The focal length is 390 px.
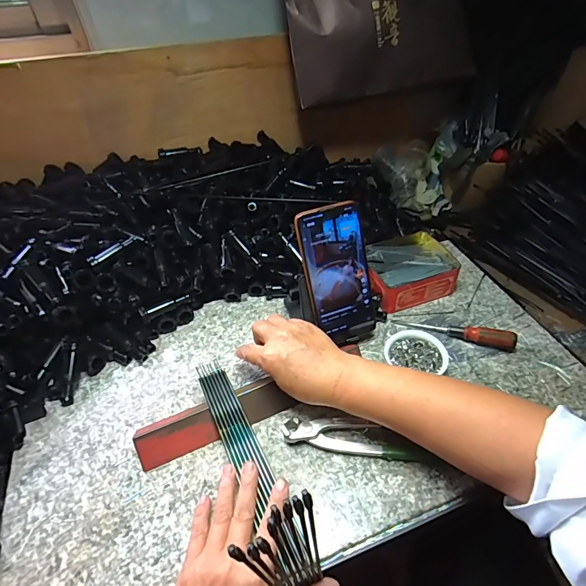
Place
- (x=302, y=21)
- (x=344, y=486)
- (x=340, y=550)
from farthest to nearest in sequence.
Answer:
(x=302, y=21)
(x=344, y=486)
(x=340, y=550)

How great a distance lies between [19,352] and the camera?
0.467 m

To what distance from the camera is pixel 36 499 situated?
1.295ft

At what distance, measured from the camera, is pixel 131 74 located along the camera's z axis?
0.588 meters

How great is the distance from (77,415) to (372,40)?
24.92 inches

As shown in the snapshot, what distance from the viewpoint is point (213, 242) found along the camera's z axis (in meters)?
0.570

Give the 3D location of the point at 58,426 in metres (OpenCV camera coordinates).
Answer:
(-0.258, 0.148, 0.450)

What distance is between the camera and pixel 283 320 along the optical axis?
437 mm

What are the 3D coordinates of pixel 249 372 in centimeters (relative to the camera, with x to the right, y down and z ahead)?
(-5.3, 9.8, 48.4)

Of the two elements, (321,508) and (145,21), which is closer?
(321,508)

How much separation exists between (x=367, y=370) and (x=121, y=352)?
314 millimetres

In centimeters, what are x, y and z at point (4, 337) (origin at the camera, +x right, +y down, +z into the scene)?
(-32.3, 5.0, 46.1)

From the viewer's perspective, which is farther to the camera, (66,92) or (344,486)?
(66,92)

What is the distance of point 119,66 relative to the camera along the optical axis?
0.577 meters

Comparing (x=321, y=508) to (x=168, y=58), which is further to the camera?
(x=168, y=58)

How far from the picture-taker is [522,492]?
0.993ft

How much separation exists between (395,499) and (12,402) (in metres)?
0.419

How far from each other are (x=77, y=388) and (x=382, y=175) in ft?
2.049

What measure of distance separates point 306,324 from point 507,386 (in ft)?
0.825

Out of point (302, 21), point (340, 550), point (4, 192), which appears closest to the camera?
point (340, 550)

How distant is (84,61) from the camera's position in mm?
558

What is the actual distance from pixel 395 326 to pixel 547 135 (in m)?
0.500

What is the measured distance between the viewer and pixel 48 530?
0.373 metres
